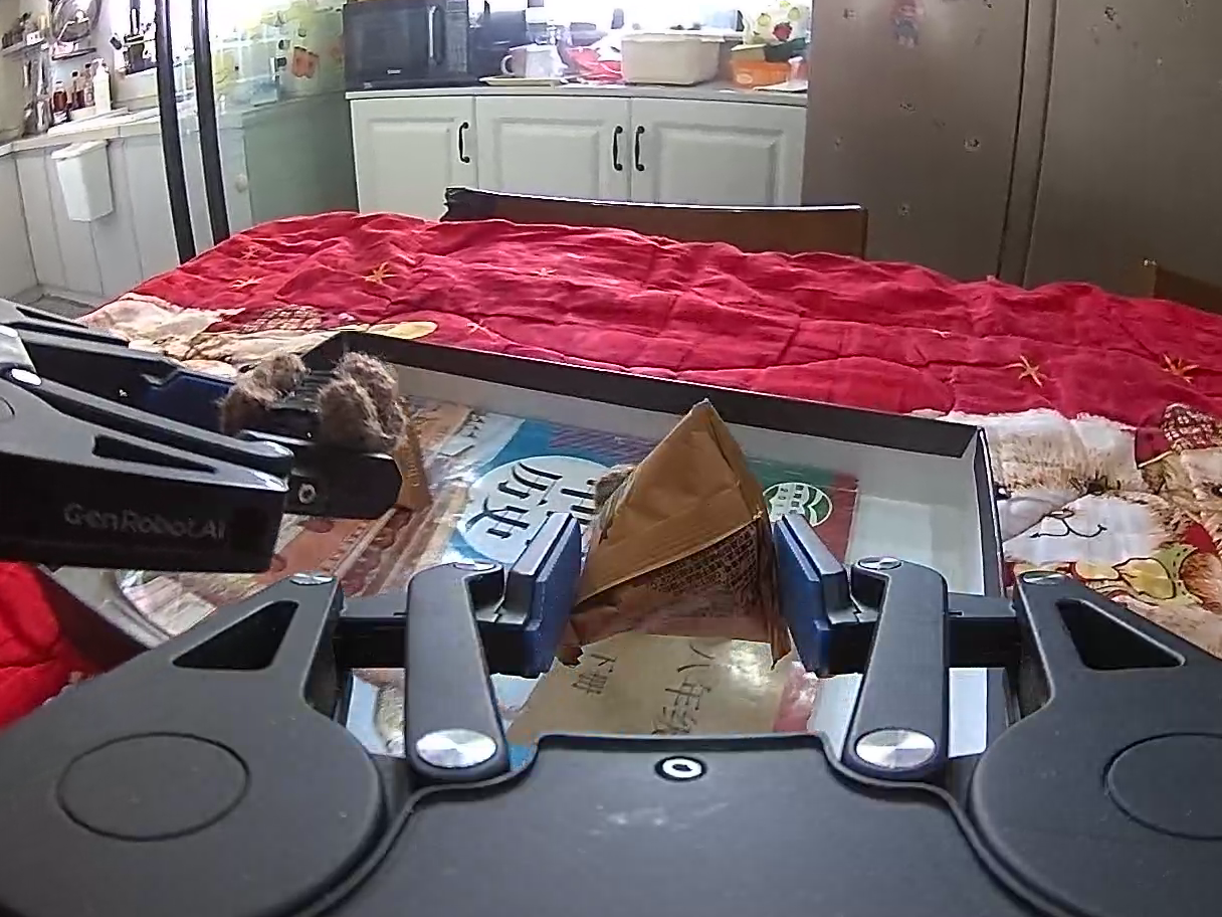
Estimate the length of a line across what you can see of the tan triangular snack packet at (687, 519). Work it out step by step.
Real span ≈ 4.2 cm
Endpoints: (678, 635), (697, 404)
Apparent span = sqrt((697 - 678)^2 + (635 - 404)^2) = 232 px
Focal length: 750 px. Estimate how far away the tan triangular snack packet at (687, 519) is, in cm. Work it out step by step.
Distance = focal length * real span / apparent span = 750 * 4.2 / 232 = 13.6 cm
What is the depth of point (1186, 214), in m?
1.169
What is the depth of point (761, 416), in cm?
31.9
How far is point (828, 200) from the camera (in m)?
1.379
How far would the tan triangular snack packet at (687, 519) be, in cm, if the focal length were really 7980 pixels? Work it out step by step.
Distance = focal length * real span / apparent span = 7980 * 4.2 / 232 = 144.5 cm
